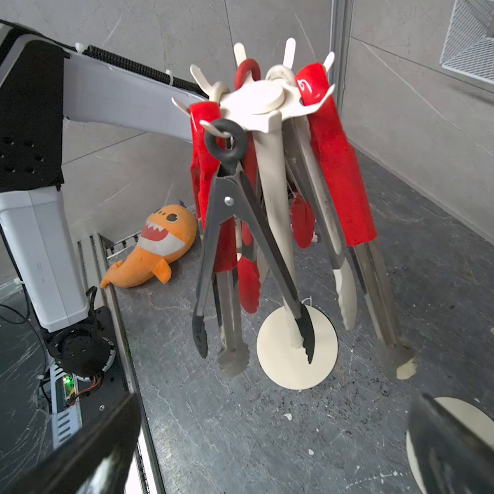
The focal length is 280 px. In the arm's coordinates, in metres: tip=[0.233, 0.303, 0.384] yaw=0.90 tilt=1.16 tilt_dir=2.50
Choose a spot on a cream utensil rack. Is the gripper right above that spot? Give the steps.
Cream utensil rack: at (261, 102)
Going straight down, the gripper lands at: (295, 472)
Gap right in the picture ≈ -0.010 m
Gap up in the picture ≈ 0.145 m
Picture right, in the arm's axes = (cos(yaw), sin(yaw)) = (cos(0.90), sin(0.90)) = (0.622, 0.783)
Picture up, in the arm's axes = (-sin(yaw), cos(yaw)) = (-0.783, 0.622)
Move = gap right · picture right + gap up · picture up = -0.010 · (0.622, 0.783) + 0.145 · (-0.783, 0.622) = (-0.120, 0.082) m
Goal = tip + move = (0.233, 0.303) + (-0.120, 0.082) = (0.113, 0.385) m
Length of the move = √((-0.120)² + 0.082²) = 0.145 m
Lined up (within 0.02 m)? 0.145 ≥ 0.02, so no
